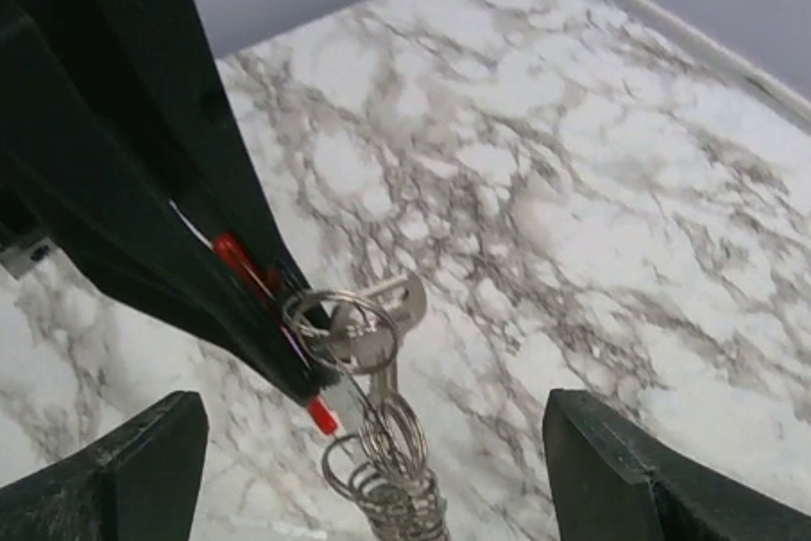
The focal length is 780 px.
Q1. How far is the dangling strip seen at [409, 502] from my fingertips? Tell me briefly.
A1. Approximately 6 centimeters.

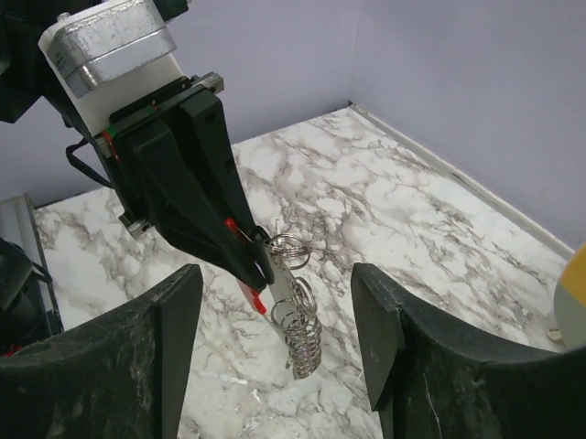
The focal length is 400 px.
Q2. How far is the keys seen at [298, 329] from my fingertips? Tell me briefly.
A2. Approximately 10 centimeters.

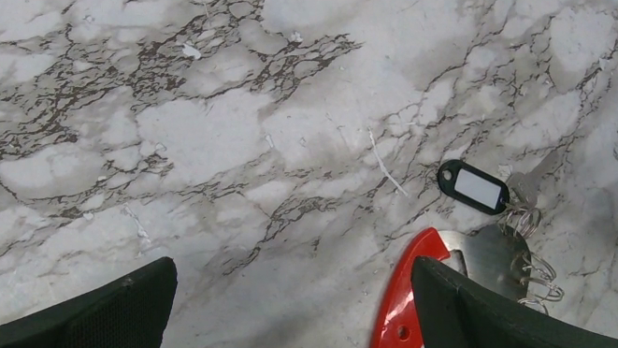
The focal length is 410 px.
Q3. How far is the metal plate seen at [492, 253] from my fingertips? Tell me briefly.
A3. Approximately 14 centimeters.

